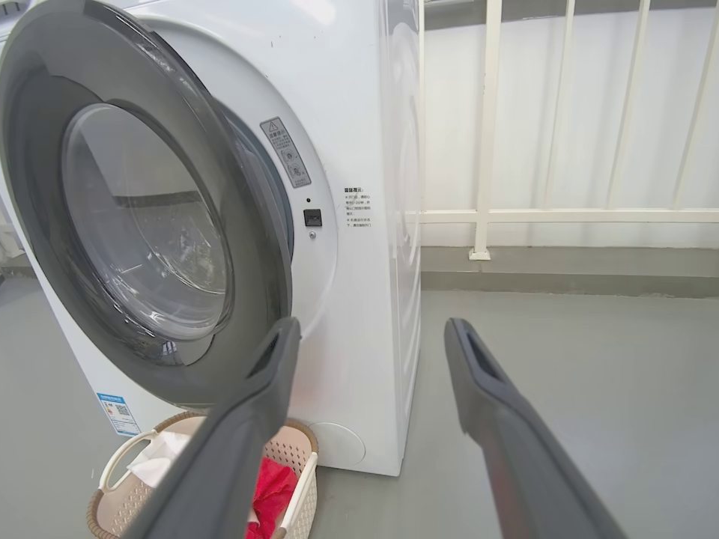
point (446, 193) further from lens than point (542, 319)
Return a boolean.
True
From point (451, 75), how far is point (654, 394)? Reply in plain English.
Taking depth into account, point (451, 75) and point (654, 394) are 106 cm apart.
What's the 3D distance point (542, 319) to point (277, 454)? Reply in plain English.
Point (542, 319) and point (277, 454) sit about 86 cm from each other.
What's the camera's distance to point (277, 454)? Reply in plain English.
Point (277, 454) has a depth from the camera of 59 cm.
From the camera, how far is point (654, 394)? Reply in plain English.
Along the camera's viewing axis, point (654, 394) is 75 cm out.
